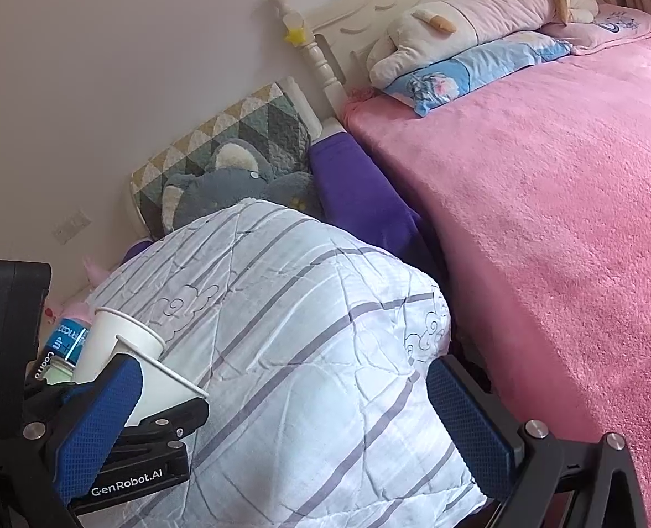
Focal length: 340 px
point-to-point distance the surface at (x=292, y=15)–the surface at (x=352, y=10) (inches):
8.4
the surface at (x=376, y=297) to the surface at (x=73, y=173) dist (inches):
58.8
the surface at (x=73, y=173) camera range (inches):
45.9
